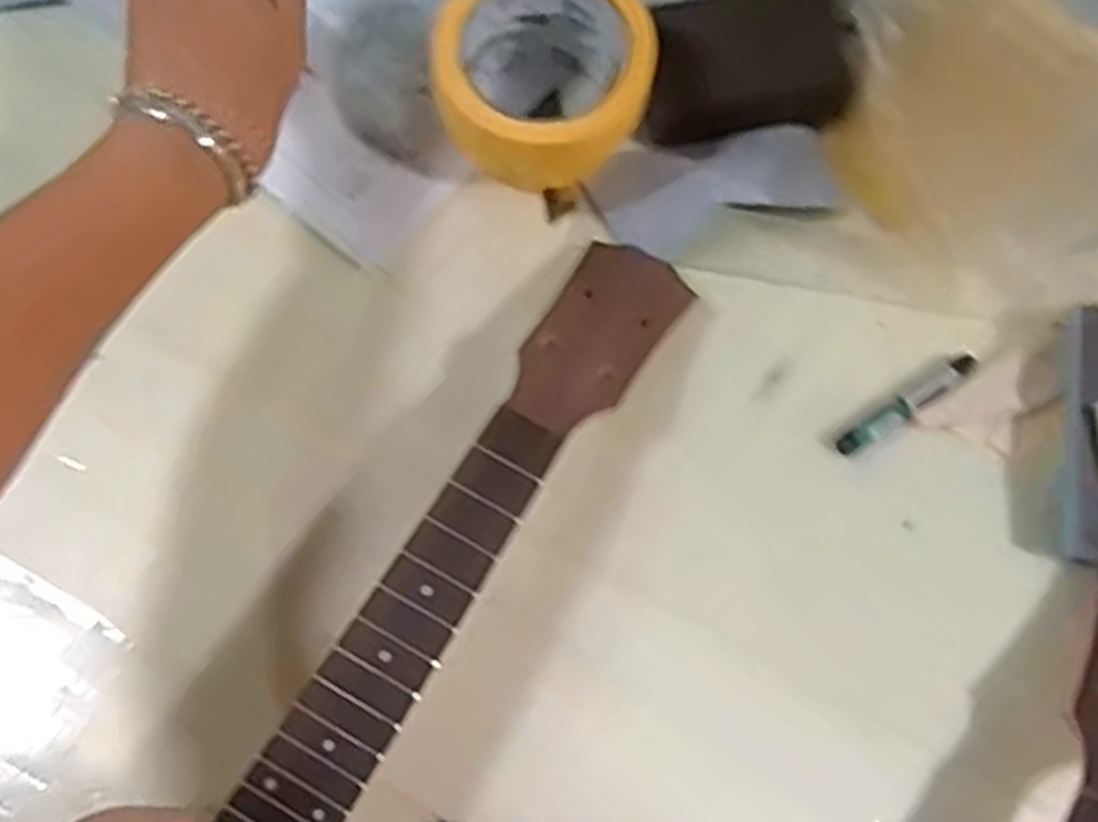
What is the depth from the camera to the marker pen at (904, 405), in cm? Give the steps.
Edges: (837, 453), (973, 355)
Actual size across the line of sight ~ 8.1 cm
Apparent size = sqrt((973 - 837)**2 + (453 - 355)**2) = 168 px
Focal length ~ 1010 px
Distance = focal length * actual size / apparent size = 1010 * 8.1 / 168 = 48.7 cm
